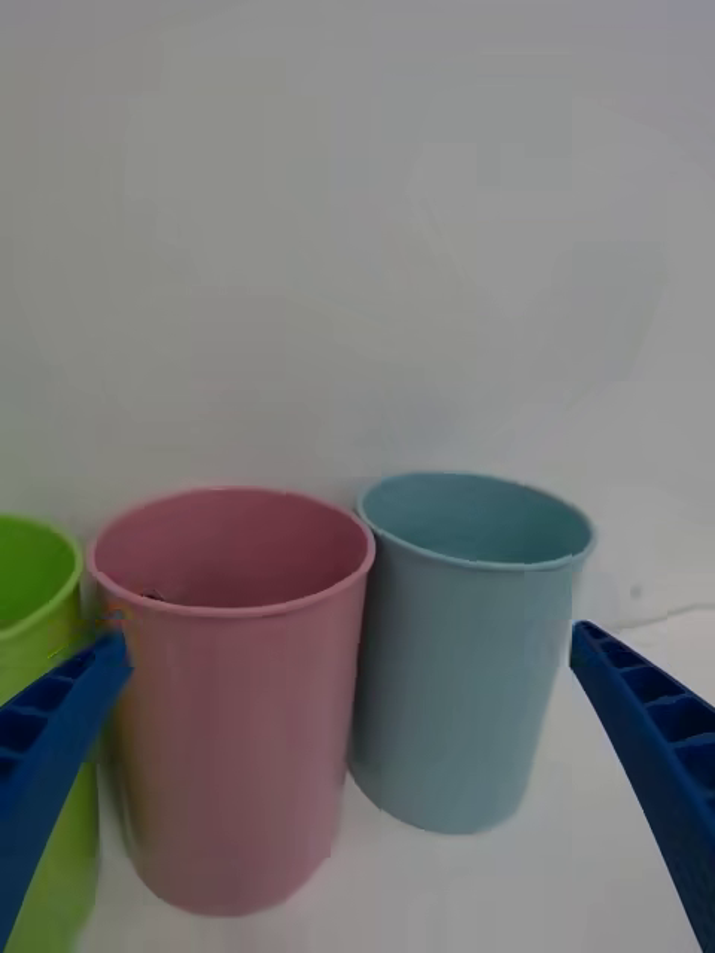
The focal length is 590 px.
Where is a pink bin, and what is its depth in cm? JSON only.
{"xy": [230, 716], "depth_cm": 29.7}
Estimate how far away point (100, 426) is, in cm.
38.9
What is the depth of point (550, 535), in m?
0.43
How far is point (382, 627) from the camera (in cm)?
38.3
